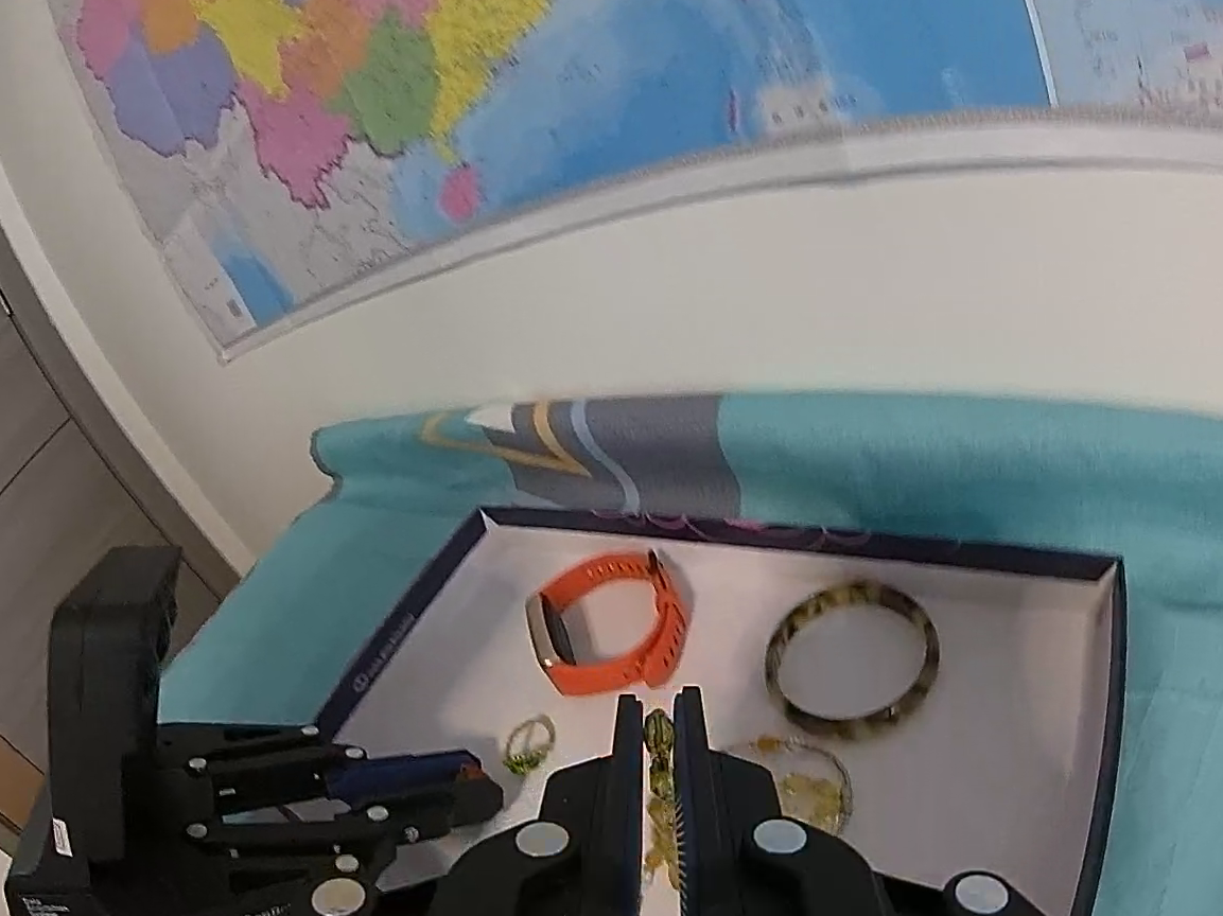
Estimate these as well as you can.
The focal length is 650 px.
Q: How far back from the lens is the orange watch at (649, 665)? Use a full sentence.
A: Looking through the camera, the orange watch at (649, 665) is about 23.8 centimetres away.
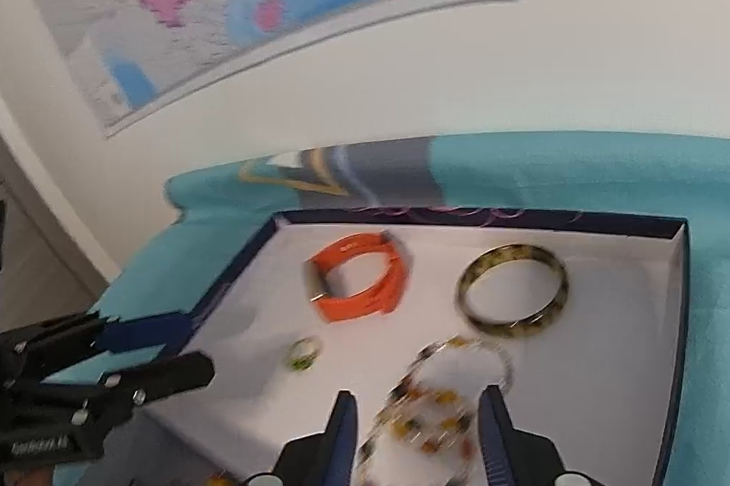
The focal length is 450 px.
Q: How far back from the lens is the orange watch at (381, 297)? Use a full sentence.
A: Looking through the camera, the orange watch at (381, 297) is about 25.4 centimetres away.
